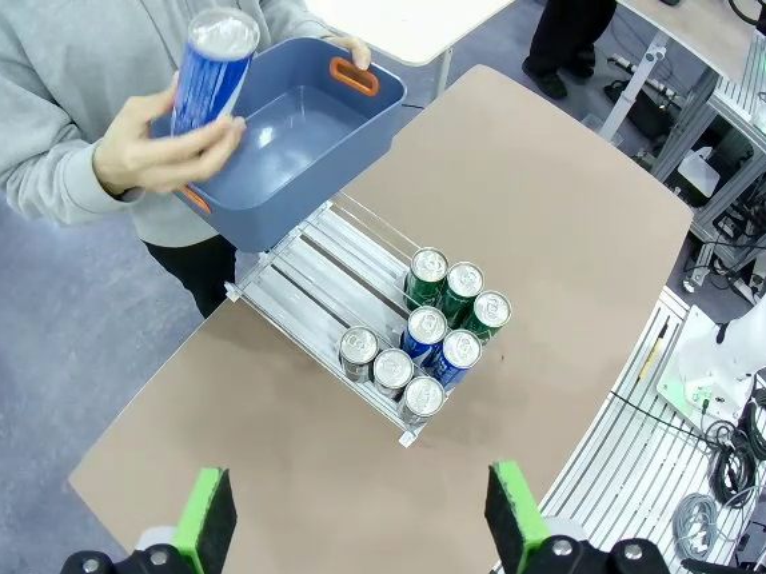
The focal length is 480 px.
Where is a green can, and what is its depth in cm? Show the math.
Pixel: (429, 267)
Edges: (407, 274), (442, 286)
Apparent size = √((442 − 407)² + (286 − 274)²) = 37 px
Actual size ≈ 5.1 cm
Depth = focal length × actual size / apparent size = 480 × 5.1 / 37 = 66.2 cm
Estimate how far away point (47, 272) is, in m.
1.756
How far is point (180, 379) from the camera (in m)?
0.729
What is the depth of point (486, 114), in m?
0.917
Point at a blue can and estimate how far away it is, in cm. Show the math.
Pixel: (455, 357)
Edges: (441, 345), (468, 371)
Apparent size = √((468 − 441)² + (371 − 345)²) = 37 px
Actual size ≈ 4.8 cm
Depth = focal length × actual size / apparent size = 480 × 4.8 / 37 = 62.3 cm
